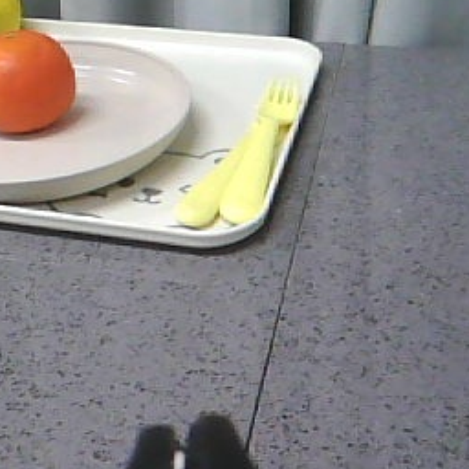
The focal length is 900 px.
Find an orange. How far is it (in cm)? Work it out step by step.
Position in the image: (15, 76)
Endpoints: (16, 32), (16, 132)
Span in the image = 132 - 32 = 100 px
True span ≈ 6.0 cm
Depth = focal length × true span / span in the image = 900 × 6.0 / 100 = 54.0 cm
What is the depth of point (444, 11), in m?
0.67
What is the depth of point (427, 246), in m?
0.46
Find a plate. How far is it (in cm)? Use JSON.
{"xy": [130, 112], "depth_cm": 58.2}
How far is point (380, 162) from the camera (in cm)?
53.2
